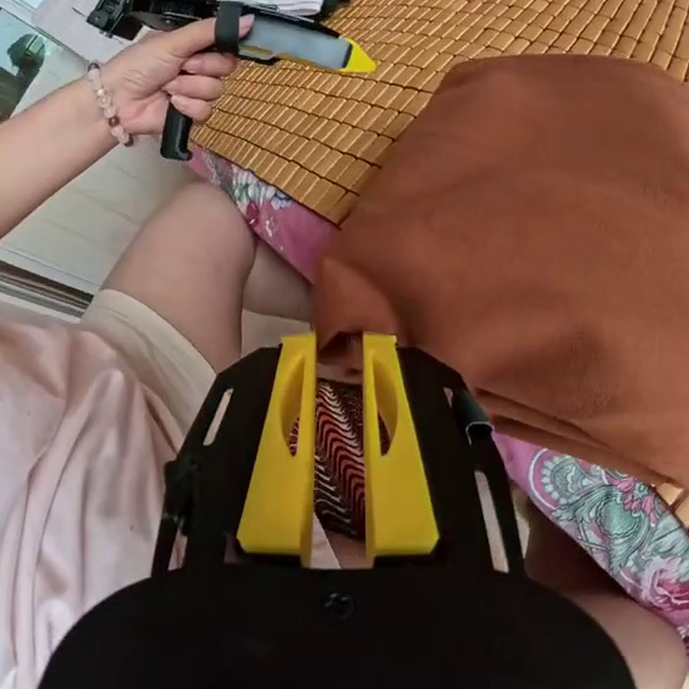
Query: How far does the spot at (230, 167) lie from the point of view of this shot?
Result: 50.1 centimeters.
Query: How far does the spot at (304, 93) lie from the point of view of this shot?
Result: 45.7 centimeters.
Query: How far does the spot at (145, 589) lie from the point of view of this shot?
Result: 4.4 centimeters.
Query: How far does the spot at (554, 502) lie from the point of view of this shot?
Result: 24.2 centimeters.
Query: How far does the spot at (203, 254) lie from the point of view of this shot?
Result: 43.9 centimeters.
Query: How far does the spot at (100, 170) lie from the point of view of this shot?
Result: 115.7 centimeters.
